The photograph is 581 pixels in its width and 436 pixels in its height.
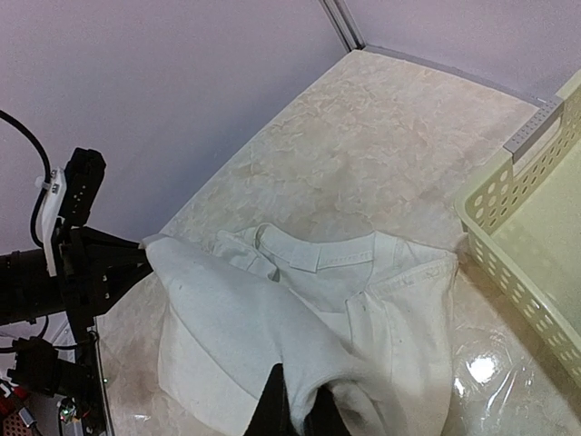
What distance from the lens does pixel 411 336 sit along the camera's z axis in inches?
9.08

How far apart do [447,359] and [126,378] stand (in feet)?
1.386

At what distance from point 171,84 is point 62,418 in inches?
22.16

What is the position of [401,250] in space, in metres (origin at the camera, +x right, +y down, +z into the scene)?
(0.102, 0.031, 0.276)

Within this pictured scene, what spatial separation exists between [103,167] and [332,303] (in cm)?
22.9

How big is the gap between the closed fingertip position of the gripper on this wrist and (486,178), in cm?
17.4

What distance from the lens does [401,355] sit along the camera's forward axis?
0.227m

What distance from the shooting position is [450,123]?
1.044 feet

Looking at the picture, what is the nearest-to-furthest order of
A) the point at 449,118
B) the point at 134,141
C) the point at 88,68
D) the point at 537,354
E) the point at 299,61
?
the point at 537,354 < the point at 449,118 < the point at 88,68 < the point at 134,141 < the point at 299,61

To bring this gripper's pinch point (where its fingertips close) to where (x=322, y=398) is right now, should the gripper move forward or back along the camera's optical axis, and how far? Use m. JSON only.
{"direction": "back", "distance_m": 0.022}

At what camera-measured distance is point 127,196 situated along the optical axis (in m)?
0.493

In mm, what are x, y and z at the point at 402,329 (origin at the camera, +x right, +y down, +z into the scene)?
(93, 95, 238)

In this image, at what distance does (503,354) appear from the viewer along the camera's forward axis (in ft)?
0.601

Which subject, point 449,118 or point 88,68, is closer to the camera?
point 449,118

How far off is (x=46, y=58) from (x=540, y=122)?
581 millimetres

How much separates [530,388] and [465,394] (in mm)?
53

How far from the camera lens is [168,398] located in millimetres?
318

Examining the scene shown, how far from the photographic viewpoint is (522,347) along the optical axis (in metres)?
0.177

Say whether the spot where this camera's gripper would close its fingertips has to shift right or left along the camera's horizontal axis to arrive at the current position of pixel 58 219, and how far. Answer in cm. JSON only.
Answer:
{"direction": "left", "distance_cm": 17.7}

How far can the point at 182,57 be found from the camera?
42.1 cm

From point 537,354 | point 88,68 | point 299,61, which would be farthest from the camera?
point 299,61

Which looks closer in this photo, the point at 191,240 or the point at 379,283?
the point at 379,283

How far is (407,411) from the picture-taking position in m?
0.199

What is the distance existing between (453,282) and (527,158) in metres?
0.125

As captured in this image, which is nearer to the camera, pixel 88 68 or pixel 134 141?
pixel 88 68

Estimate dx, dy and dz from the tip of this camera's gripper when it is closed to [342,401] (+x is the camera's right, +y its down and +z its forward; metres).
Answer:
(0.012, -0.006, -0.025)

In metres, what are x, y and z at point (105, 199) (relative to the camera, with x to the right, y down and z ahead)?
(-0.324, -0.030, 0.473)
